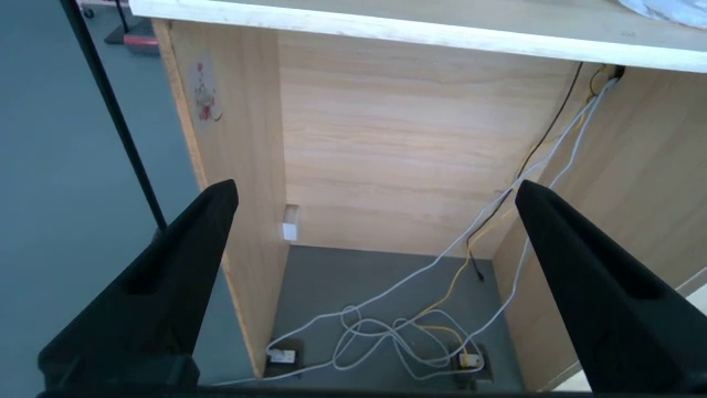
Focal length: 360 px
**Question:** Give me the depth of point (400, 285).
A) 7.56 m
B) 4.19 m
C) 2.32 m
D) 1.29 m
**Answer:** D

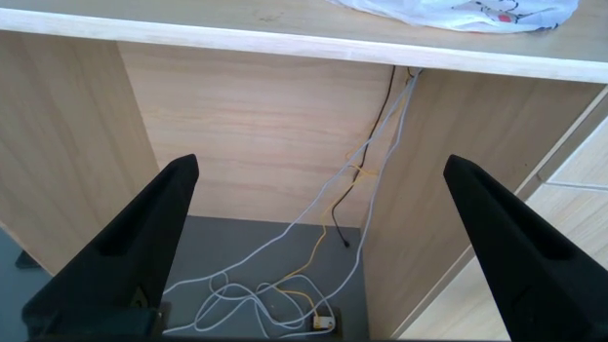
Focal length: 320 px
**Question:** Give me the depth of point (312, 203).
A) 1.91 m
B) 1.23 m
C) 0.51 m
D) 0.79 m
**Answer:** B

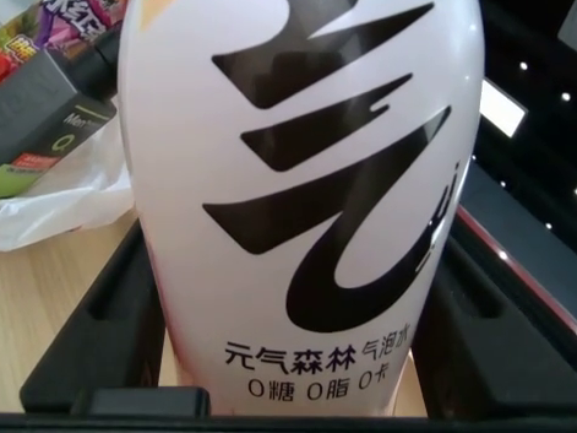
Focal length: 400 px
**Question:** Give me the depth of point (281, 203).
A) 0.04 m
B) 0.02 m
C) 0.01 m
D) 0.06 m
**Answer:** D

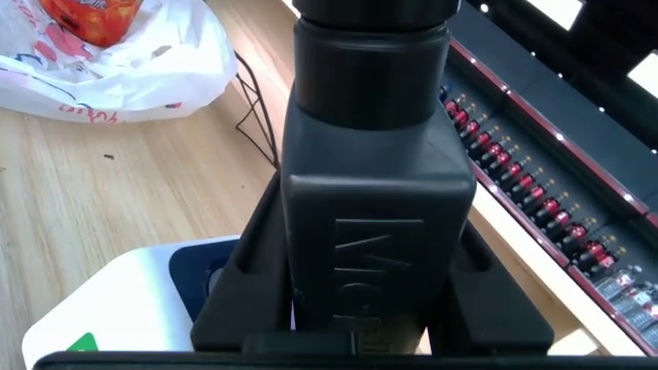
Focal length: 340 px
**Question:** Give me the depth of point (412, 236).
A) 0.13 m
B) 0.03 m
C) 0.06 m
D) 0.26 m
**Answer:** C

